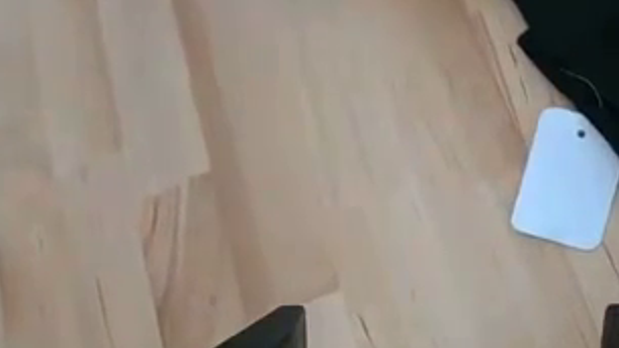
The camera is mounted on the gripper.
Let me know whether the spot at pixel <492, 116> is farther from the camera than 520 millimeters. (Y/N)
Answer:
N
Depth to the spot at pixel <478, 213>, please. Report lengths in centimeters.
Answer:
26.1 centimeters
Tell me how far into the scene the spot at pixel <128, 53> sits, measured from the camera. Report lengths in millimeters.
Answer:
375 millimeters
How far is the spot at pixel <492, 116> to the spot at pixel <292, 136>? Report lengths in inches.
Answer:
3.7 inches
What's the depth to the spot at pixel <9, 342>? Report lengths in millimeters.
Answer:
360 millimeters
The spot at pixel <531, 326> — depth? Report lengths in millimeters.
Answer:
239 millimeters
